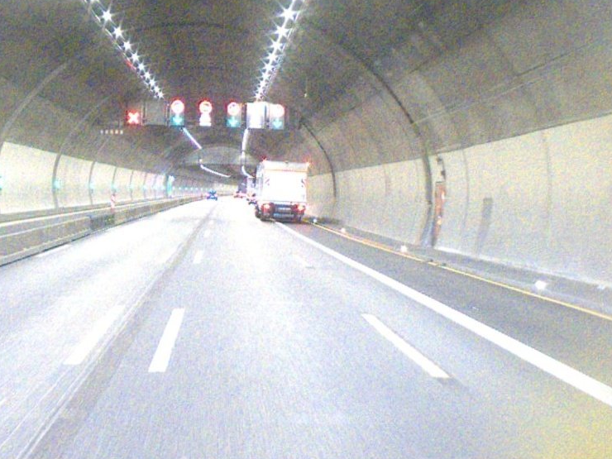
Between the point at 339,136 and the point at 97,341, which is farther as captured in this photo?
the point at 339,136

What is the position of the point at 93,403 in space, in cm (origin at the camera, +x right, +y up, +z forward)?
(-153, -119, 959)

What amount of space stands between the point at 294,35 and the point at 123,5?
7473 mm

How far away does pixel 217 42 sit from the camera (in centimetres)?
6253

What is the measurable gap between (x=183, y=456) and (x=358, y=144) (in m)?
58.9

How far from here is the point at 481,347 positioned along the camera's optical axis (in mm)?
14262

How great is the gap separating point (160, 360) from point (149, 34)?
153ft

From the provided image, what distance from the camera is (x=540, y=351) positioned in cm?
1377

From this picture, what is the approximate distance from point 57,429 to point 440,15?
80.8 ft

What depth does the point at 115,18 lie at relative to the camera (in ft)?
165

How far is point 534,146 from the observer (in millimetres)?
30921

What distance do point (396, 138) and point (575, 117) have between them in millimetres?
26240

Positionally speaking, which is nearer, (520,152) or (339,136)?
(520,152)

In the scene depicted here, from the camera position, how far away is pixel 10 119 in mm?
54851

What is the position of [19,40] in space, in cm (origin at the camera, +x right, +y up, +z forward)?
(-960, 601, 4419)

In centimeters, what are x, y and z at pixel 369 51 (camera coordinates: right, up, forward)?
(208, 558, 4387)

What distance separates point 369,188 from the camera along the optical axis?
66.7 metres

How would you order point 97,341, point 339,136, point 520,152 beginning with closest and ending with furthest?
point 97,341 < point 520,152 < point 339,136

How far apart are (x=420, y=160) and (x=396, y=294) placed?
89.4 feet

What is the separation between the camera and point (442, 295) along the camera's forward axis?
2151 cm

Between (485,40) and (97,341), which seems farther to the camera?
(485,40)

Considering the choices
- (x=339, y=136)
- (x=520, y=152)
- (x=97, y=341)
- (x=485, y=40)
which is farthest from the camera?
(x=339, y=136)

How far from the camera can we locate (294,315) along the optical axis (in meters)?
17.2
